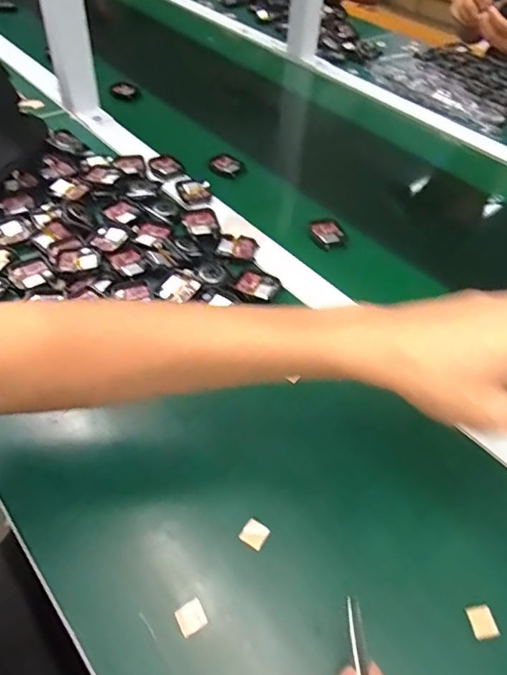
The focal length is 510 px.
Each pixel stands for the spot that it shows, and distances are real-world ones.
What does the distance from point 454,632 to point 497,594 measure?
0.039m

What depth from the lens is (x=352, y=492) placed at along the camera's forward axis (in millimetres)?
419

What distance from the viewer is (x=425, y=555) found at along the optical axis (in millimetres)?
380

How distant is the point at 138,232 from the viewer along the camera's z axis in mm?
547

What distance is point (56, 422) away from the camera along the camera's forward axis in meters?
0.410

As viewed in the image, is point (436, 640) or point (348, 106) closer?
point (436, 640)

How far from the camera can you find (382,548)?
15.63 inches

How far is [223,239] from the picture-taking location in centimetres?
54.3

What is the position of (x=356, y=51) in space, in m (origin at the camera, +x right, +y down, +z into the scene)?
(0.197, -0.549, 0.952)

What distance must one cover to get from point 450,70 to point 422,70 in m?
0.051

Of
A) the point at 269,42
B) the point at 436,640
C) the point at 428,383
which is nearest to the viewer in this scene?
the point at 428,383

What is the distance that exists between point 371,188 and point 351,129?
0.609ft

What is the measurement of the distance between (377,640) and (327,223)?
1.338 feet

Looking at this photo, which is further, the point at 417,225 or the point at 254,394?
the point at 417,225

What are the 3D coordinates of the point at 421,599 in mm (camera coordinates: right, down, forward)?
(120, 186, 370)

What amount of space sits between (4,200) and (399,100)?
647 millimetres

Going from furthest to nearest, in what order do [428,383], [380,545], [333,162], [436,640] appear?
1. [333,162]
2. [380,545]
3. [436,640]
4. [428,383]

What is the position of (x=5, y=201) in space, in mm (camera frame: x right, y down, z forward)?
(-273, -151, 568)

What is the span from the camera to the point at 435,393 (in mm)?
290

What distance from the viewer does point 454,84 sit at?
2.819 feet

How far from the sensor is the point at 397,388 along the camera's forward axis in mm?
297

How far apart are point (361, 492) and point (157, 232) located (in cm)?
33.3
